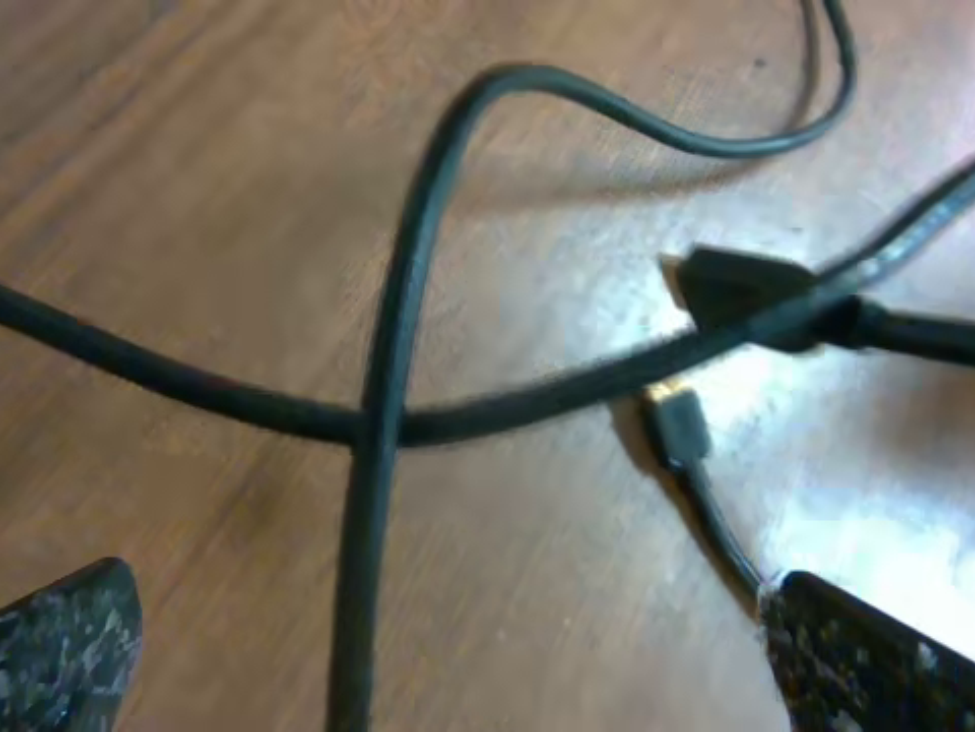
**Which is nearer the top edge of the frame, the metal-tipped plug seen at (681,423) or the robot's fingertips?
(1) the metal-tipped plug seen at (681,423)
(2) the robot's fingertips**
1

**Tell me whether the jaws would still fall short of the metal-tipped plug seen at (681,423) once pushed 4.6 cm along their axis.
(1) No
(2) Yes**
2

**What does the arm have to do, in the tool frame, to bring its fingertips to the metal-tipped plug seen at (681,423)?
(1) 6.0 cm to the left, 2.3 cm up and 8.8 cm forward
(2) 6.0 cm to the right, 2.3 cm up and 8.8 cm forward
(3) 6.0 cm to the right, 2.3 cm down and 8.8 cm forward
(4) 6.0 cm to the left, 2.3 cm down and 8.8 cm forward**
3

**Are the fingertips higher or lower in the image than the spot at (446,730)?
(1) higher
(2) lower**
1

